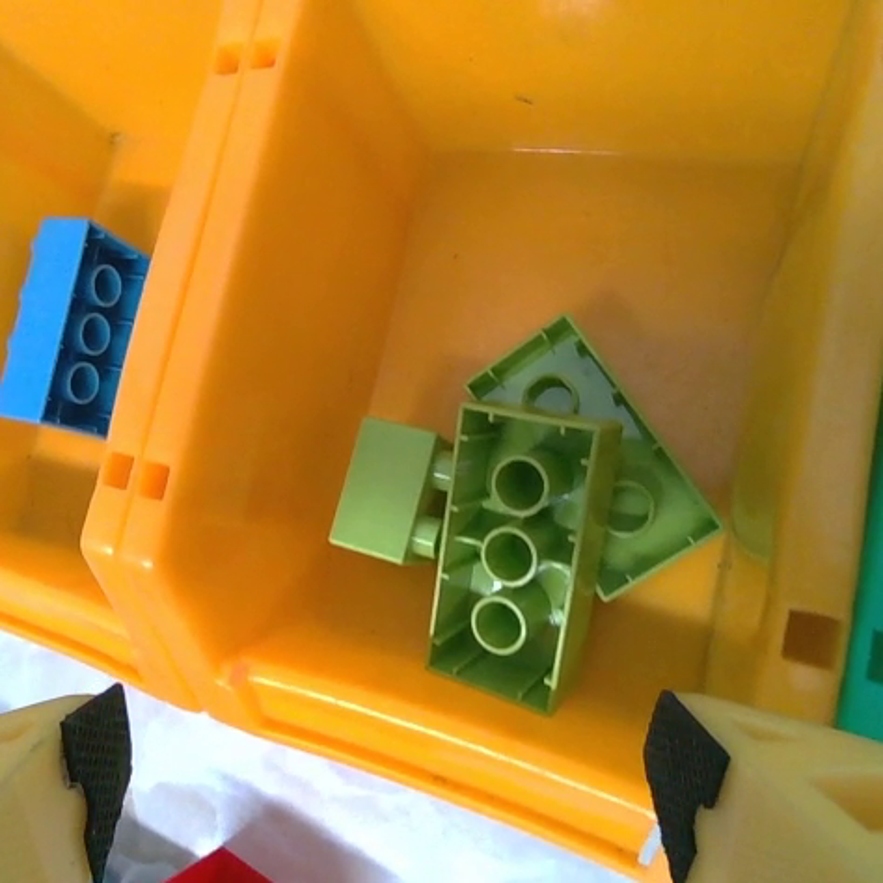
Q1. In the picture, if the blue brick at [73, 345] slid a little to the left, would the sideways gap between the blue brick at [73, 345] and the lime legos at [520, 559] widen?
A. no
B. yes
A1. B. yes

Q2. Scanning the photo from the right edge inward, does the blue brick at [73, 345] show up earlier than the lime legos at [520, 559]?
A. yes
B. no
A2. B. no

